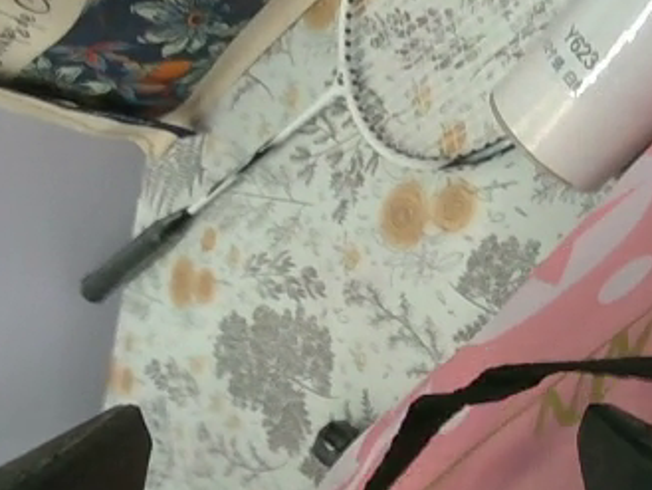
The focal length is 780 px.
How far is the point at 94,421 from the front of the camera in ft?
0.432

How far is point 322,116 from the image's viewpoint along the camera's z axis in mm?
545

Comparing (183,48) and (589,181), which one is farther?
(183,48)

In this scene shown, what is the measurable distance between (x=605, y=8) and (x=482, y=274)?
0.159 meters

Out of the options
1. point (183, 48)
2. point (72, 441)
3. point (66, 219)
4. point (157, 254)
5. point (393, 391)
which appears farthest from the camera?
point (66, 219)

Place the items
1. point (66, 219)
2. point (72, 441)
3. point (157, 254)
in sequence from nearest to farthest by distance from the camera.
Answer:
point (72, 441) → point (157, 254) → point (66, 219)

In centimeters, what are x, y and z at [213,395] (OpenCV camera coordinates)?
(-9.1, 12.2, 62.4)

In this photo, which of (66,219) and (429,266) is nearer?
(429,266)

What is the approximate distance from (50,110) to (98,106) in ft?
0.196

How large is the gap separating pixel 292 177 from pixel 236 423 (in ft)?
0.628

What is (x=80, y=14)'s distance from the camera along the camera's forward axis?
50.1 centimetres

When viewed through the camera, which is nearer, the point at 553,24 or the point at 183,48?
the point at 553,24

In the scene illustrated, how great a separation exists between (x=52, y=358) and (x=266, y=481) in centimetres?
34.7

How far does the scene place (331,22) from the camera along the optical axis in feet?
1.794

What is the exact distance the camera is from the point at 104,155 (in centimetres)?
78.9

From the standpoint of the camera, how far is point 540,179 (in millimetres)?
392

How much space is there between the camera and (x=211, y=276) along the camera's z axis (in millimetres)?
642

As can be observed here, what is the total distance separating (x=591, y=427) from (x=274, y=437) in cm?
43.3

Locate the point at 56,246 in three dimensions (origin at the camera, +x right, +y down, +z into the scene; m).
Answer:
(-0.264, 0.003, 0.780)

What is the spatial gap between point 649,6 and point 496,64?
0.465 feet

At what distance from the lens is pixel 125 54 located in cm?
55.7

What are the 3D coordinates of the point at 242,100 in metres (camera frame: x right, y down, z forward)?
(-0.065, -0.113, 0.630)

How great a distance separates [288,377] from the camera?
1.783 ft
